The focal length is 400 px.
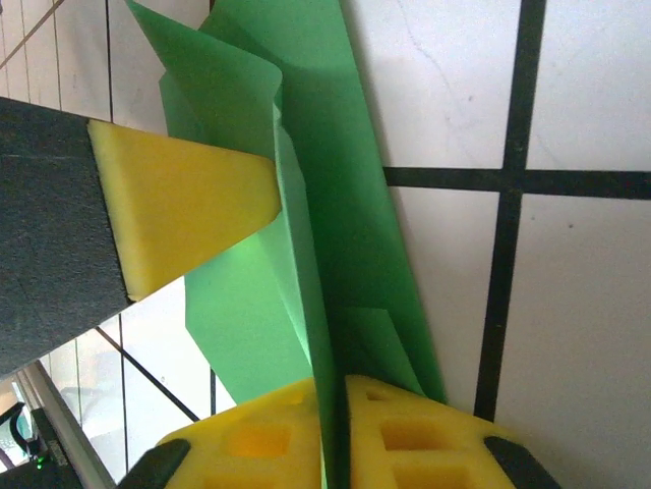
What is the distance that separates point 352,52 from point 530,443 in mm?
85

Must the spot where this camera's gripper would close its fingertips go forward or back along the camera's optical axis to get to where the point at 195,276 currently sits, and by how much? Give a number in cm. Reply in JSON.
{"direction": "forward", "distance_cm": 5.1}

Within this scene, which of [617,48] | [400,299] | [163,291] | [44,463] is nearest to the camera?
[617,48]

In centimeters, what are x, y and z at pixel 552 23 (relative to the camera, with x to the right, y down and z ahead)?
(3.5, -3.5, 6.2)

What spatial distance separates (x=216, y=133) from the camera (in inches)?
4.85

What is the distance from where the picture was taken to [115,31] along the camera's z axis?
18.8 centimetres

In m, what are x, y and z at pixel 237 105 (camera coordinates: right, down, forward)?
(-0.024, -0.040, 0.111)

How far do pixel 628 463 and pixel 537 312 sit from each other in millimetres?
25

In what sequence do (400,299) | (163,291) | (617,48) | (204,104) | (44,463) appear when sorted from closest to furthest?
(617,48) → (400,299) → (204,104) → (163,291) → (44,463)

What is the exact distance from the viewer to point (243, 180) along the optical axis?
0.090 meters

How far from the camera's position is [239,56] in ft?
0.342

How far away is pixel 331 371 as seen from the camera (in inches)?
3.29

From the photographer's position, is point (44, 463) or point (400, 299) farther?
point (44, 463)

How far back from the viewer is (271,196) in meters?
0.096

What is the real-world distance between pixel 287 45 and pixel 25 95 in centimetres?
35.9

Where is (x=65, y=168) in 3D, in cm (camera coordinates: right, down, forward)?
(-4.5, -1.4, 6.9)

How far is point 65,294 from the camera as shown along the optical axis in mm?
72

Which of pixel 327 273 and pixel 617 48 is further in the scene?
pixel 327 273

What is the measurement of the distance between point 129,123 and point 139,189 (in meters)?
0.133

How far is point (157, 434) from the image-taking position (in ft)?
0.648

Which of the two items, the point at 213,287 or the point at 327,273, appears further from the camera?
the point at 213,287

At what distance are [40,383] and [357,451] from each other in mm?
508

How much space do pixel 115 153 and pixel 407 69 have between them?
0.190 feet

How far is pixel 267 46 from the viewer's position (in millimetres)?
106

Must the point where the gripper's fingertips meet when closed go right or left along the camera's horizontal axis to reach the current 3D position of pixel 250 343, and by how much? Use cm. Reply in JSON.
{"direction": "left", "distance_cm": 2.5}

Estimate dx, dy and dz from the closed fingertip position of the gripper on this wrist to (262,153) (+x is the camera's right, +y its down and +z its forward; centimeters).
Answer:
(-1.9, -6.0, 1.6)

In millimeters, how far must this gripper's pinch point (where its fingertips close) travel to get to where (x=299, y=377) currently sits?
19
